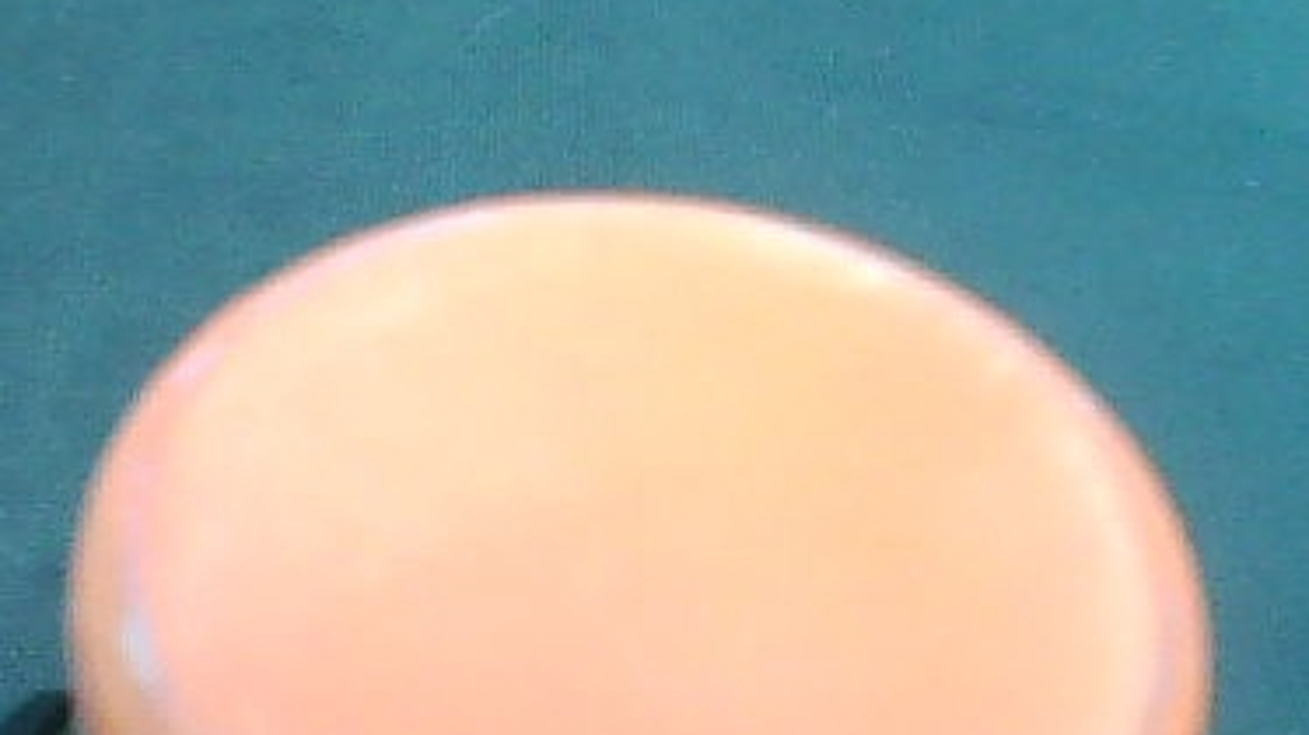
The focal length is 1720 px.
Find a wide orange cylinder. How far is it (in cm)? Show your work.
Pixel: (642, 593)
Endpoints: (78, 706), (1209, 706)
Size in the image = 1209 − 78 = 1131 px
Real size ≈ 4.9 cm
Distance from the camera = focal length × real size ÷ size in the image = 1720 × 4.9 ÷ 1131 = 7.5 cm
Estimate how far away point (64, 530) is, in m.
0.493
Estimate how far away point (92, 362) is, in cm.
54.4
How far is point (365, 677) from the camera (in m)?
0.075
